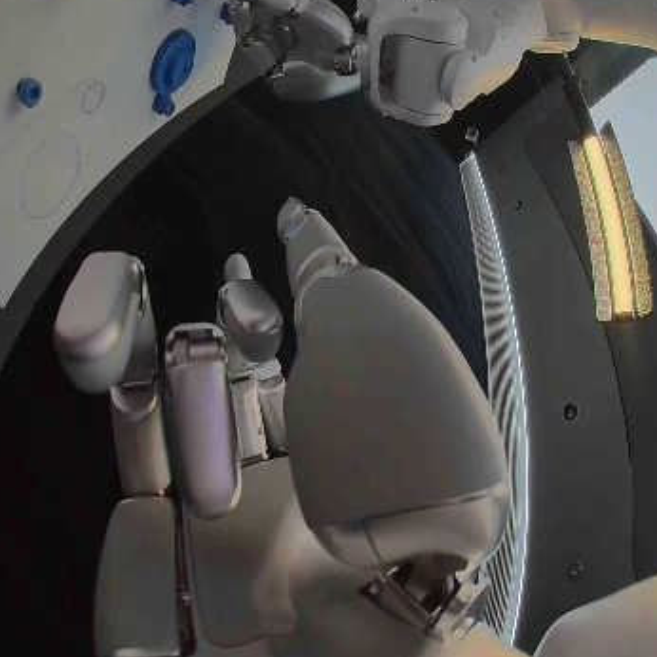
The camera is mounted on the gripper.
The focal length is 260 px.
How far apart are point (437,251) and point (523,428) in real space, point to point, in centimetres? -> approx. 85.5 cm
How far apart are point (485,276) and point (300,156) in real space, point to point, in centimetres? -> approx. 142.6 cm
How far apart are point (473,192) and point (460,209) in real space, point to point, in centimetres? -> approx. 34.8 cm
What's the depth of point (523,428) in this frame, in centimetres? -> approx. 99.4 cm
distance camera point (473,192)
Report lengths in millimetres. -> approx. 2052 mm
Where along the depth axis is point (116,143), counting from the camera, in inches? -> approx. 6.9 in
